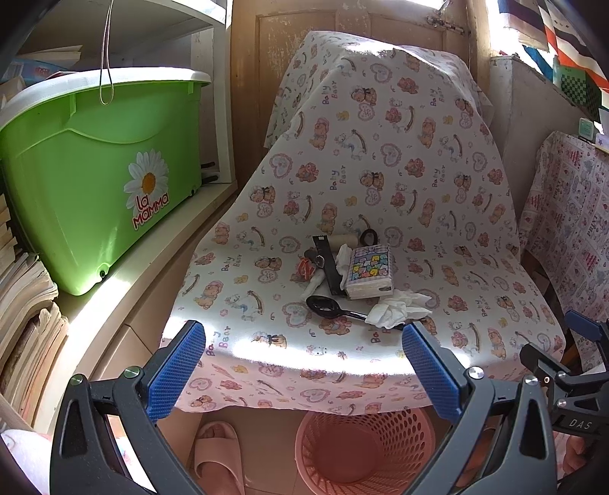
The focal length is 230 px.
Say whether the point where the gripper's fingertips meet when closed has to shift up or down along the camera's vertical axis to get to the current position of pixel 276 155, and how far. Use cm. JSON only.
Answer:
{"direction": "up", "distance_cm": 17.1}

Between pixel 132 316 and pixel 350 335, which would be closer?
pixel 350 335

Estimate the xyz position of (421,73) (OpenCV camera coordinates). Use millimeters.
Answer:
(185, -283, 248)

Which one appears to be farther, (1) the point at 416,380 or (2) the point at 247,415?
(2) the point at 247,415

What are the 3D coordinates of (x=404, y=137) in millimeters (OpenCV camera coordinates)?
(151, -174, 295)

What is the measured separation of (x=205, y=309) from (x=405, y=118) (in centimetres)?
37.6

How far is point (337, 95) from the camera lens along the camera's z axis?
0.28 m

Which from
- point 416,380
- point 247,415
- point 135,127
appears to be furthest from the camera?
point 247,415

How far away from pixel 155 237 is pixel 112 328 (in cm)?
17.9

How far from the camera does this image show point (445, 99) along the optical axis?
9.86 inches

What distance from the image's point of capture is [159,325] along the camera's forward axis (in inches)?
12.10

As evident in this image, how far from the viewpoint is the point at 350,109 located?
0.29 m

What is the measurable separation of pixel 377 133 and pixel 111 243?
41.6cm

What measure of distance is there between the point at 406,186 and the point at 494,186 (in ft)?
0.60

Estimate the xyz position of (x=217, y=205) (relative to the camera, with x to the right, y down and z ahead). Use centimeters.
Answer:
(-18.6, -10.6, 47.5)

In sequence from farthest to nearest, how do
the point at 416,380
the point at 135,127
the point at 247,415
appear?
the point at 247,415
the point at 135,127
the point at 416,380

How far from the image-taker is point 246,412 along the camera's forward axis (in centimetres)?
49.0

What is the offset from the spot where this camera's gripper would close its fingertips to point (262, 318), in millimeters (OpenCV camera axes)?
(-43, 35, 114)

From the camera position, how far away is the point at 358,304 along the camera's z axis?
0.26m

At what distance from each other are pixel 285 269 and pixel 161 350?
24.0 centimetres

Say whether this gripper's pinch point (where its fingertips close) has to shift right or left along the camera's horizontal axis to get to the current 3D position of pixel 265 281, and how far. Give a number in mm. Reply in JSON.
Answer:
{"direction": "left", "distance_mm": 47}

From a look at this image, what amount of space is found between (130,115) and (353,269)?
36.6 cm

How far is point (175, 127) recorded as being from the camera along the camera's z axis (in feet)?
1.09

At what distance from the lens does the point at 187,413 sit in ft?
1.19

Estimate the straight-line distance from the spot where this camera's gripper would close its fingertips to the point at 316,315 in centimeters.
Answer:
12.5

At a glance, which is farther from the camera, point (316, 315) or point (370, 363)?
point (316, 315)

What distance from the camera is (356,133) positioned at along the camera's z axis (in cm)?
30.5
